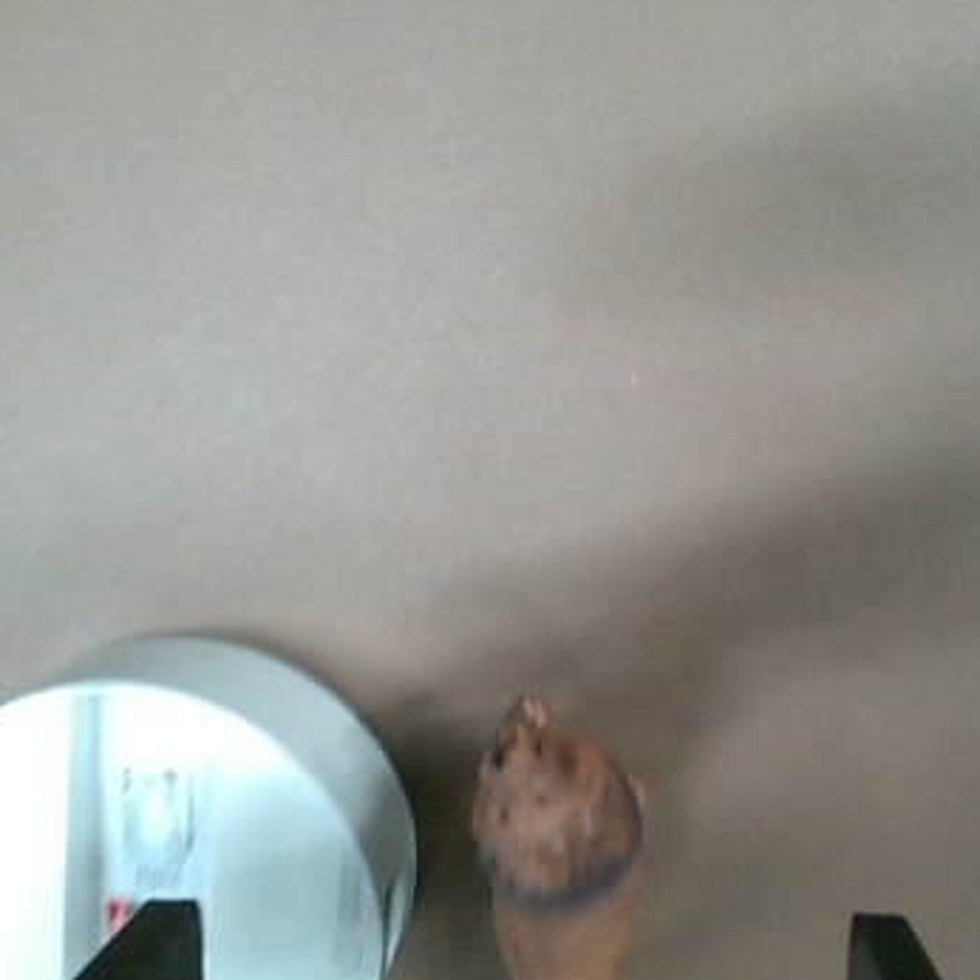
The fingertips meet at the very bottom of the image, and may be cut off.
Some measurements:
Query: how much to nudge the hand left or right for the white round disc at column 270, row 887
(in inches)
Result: 2.5 inches left.
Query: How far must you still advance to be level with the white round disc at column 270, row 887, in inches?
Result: ~3.3 inches.
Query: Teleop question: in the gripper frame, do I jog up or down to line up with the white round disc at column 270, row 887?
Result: Down.
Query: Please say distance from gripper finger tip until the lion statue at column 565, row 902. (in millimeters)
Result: ~41 millimeters.
